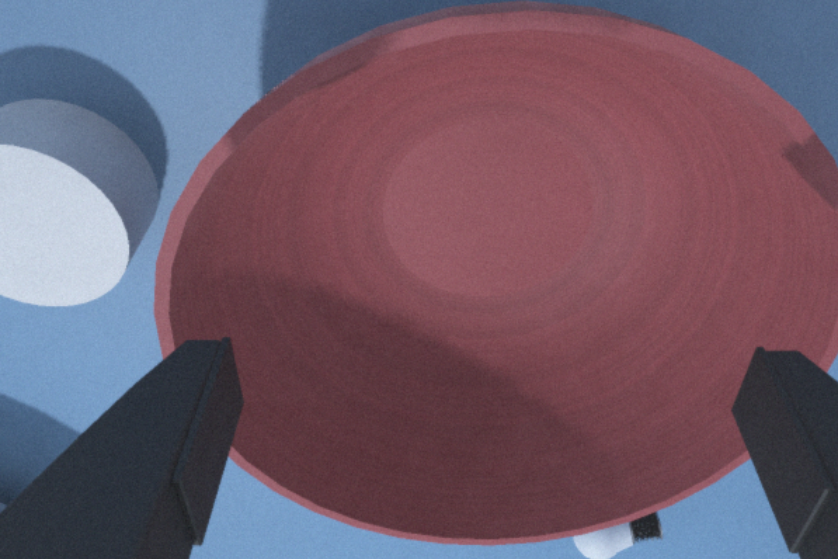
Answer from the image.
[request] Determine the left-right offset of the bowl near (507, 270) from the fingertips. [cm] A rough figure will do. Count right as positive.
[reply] 1
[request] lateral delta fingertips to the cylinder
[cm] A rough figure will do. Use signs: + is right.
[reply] -10
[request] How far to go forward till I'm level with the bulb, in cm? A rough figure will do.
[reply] 7
